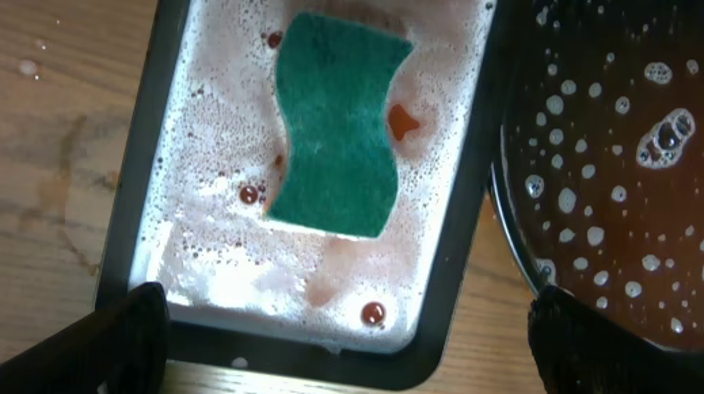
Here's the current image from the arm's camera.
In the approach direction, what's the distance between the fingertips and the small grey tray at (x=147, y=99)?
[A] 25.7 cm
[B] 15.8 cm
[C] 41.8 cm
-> B
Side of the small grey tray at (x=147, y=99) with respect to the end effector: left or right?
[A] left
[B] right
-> A
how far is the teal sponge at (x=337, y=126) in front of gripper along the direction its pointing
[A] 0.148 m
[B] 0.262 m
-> A
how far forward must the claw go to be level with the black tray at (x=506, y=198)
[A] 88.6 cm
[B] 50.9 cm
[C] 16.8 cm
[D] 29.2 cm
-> C
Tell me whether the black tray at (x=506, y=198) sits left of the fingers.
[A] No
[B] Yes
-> A
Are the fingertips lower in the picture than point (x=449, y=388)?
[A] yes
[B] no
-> B
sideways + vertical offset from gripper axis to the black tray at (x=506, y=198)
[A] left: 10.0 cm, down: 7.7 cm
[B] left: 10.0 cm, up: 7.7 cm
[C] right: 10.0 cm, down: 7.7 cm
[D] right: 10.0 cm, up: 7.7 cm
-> C
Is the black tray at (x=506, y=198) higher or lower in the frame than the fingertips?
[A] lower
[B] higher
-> B
